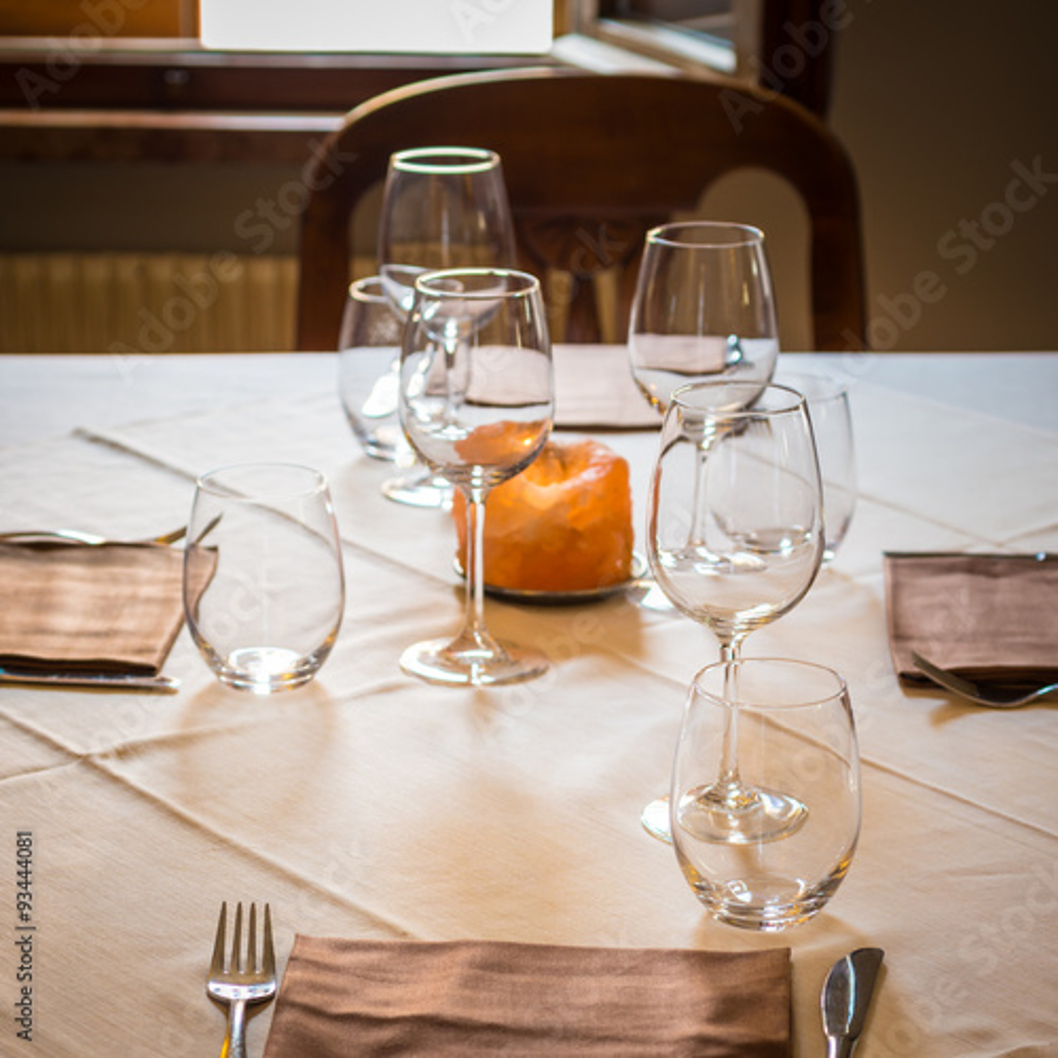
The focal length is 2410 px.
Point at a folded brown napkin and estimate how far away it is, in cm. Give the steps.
Pixel: (599, 390)
Endpoints: (555, 360), (659, 428)
Size in pixels = √((659 - 555)² + (428 - 360)²) = 124 px
Physical size ≈ 8.5 cm
Depth = focal length · physical size / size in pixels = 2410 · 8.5 / 124 = 165.2 cm
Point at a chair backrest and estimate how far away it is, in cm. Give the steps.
Pixel: (589, 183)
Endpoints: (305, 178), (855, 191)
Size in pixels = √((855 - 305)² + (191 - 178)²) = 550 px
Physical size ≈ 44.5 cm
Depth = focal length · physical size / size in pixels = 2410 · 44.5 / 550 = 195.0 cm
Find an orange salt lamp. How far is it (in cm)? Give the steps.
Pixel: (557, 521)
Endpoints: (464, 568), (627, 485)
Size in pixels = √((627 - 464)² + (568 - 485)²) = 183 px
Physical size ≈ 9.7 cm
Depth = focal length · physical size / size in pixels = 2410 · 9.7 / 183 = 127.7 cm
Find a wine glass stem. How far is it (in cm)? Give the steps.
Pixel: (731, 728)
Endpoints: (731, 807), (733, 637)
Size in pixels = √((733 - 731)² + (807 - 637)²) = 170 px
Physical size ≈ 6.8 cm
Depth = focal length · physical size / size in pixels = 2410 · 6.8 / 170 = 96.4 cm
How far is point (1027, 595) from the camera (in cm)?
127.9
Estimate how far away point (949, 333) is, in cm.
259.5
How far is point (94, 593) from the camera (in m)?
1.27
